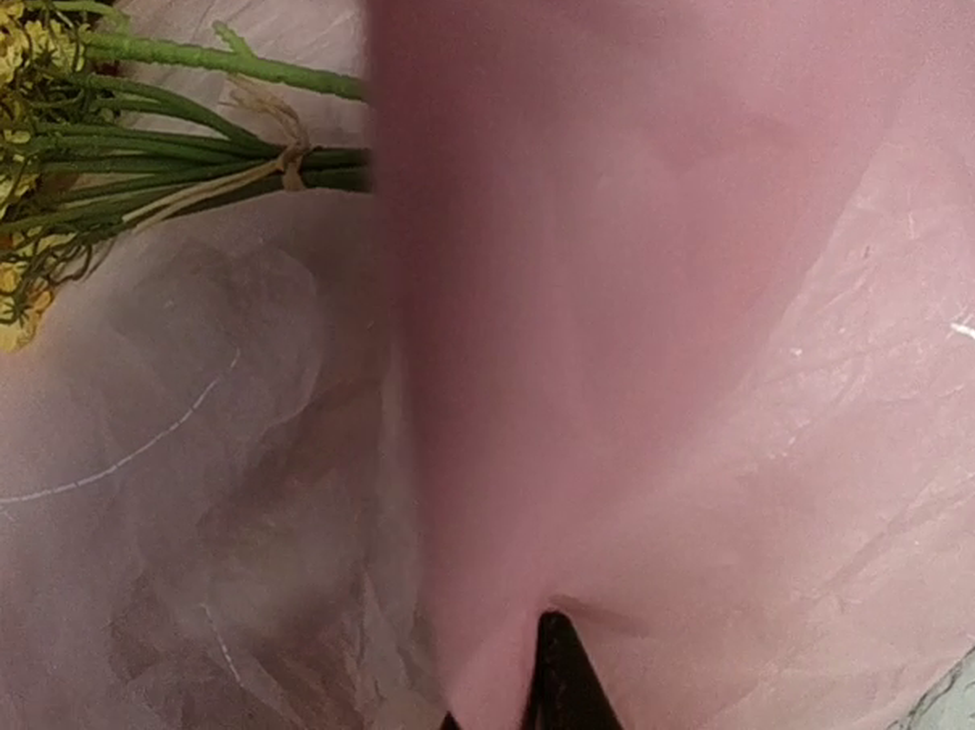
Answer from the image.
Am I supposed to move up or down in my camera frame to point at the pink sheet near (703, 199)?
(A) up
(B) down
A
How far does the camera sit from the pink sheet near (703, 199)?
(A) 38.1 centimeters
(B) 20.1 centimeters
(C) 10.6 centimeters
(D) 72.4 centimeters
C
I need to line up with the pink sheet near (703, 199). How far sideways?
(A) 3.6 centimeters left
(B) 3.6 centimeters right
B
